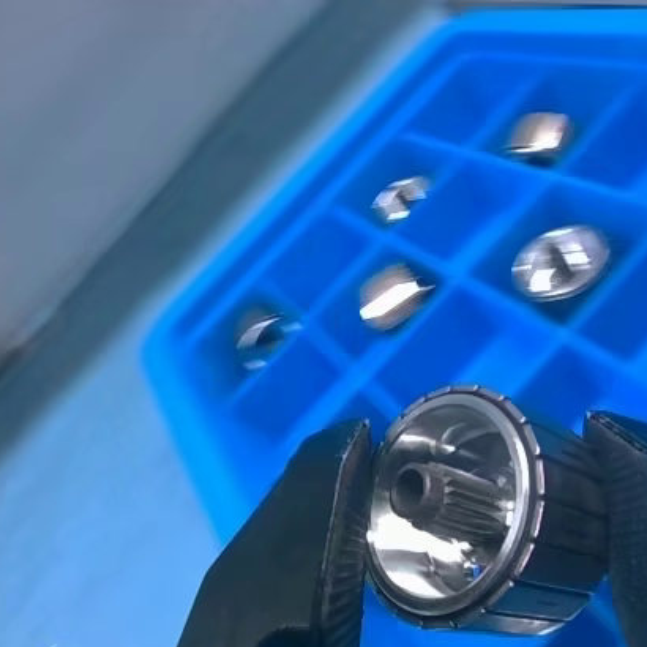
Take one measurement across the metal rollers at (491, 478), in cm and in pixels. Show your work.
Physical span ≈ 3.4 cm
Edge pixels: (479, 630), (499, 395)
Span in the image = sqrt((499 - 479)^2 + (630 - 395)^2) = 236 px
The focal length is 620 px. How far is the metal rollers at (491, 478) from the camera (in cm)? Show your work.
Depth = focal length * physical span / span in the image = 620 * 3.4 / 236 = 8.9 cm
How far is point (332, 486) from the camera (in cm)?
8.1
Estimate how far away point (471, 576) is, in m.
0.089
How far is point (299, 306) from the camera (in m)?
0.302
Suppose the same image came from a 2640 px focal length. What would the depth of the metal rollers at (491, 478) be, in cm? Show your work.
Depth = focal length * physical span / span in the image = 2640 * 3.4 / 236 = 38.0 cm
